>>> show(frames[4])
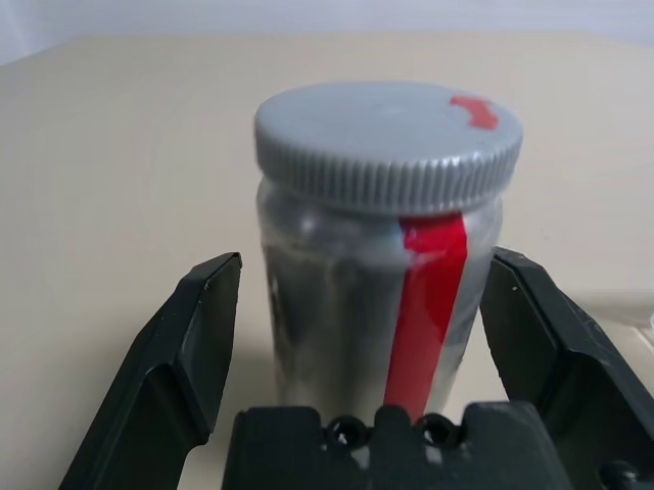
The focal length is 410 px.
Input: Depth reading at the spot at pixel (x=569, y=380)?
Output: Estimated at 0.078m.
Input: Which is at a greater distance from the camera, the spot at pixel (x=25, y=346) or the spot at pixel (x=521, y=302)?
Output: The spot at pixel (x=25, y=346).
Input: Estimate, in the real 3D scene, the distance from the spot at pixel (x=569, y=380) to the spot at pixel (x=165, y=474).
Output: Close to 0.081m.
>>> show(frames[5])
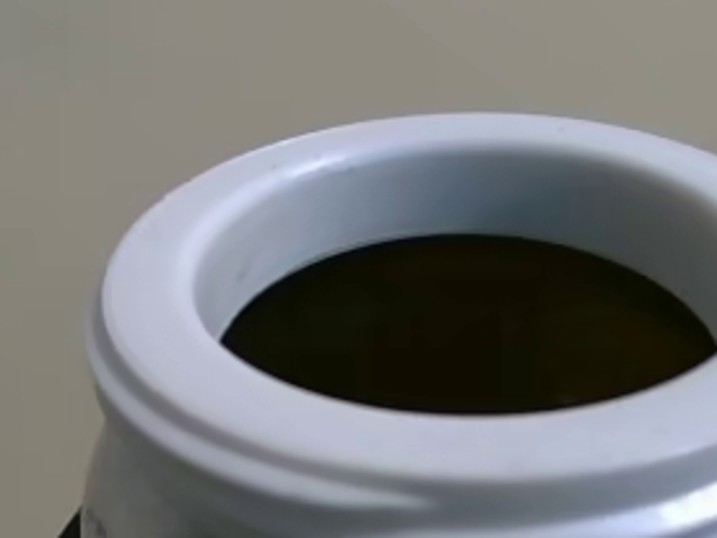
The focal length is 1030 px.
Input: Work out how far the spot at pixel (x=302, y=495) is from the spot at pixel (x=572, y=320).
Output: ~0.045m
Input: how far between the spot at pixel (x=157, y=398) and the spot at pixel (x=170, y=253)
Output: About 0.018m.
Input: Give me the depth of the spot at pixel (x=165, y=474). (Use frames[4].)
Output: Somewhere near 0.078m.
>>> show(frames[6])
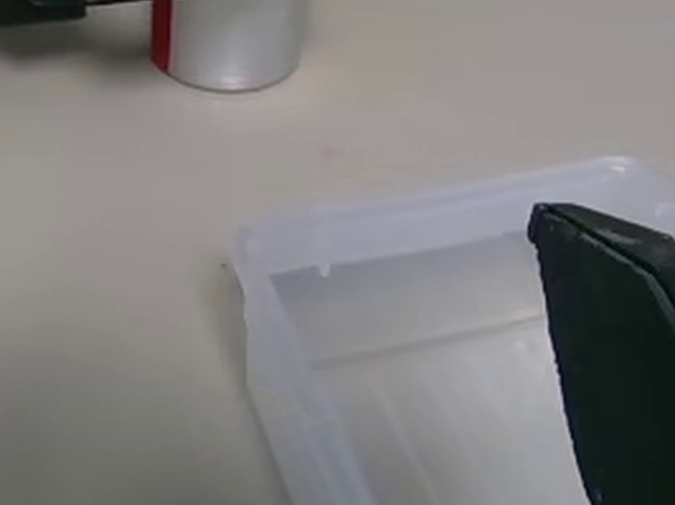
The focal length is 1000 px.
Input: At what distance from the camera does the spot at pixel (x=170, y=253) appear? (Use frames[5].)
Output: Somewhere near 0.084m.
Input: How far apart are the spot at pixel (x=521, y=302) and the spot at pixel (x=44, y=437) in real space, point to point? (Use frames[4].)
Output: 0.171m
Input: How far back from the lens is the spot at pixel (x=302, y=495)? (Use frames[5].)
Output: The spot at pixel (x=302, y=495) sits about 0.063m away.
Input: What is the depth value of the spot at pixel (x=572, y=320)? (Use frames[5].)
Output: Roughly 0.100m.
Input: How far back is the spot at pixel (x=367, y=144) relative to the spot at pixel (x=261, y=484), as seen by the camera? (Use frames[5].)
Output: Close to 0.035m.
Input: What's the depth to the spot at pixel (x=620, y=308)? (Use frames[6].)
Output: 0.110m, roughly.
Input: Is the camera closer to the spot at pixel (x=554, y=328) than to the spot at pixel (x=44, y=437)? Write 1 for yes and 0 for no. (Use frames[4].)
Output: 1
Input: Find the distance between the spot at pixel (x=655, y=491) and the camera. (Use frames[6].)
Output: About 0.101m from the camera.
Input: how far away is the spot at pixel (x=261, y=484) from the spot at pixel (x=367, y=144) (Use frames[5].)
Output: I get 0.043m.
